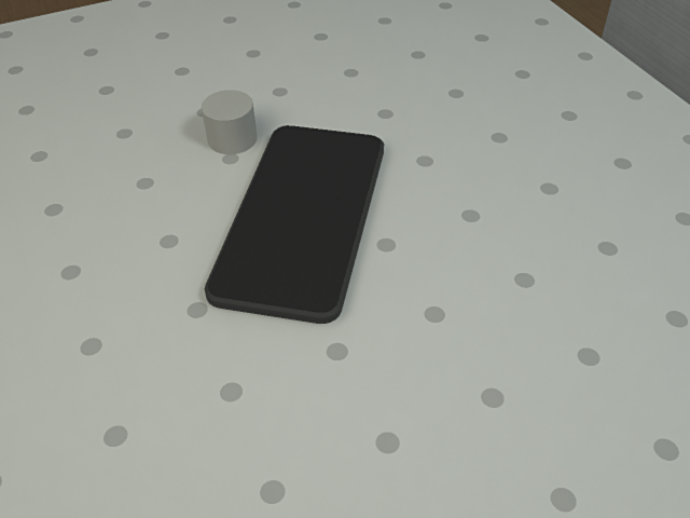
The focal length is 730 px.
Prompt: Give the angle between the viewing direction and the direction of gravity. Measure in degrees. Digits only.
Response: 43

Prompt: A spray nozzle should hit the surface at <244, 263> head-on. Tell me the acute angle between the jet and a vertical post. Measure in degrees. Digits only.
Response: 0

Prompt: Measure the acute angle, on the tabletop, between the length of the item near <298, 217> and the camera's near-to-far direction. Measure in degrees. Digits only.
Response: 12

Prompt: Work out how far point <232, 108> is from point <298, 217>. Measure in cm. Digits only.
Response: 9

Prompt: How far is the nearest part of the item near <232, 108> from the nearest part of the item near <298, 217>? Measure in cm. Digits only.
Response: 1

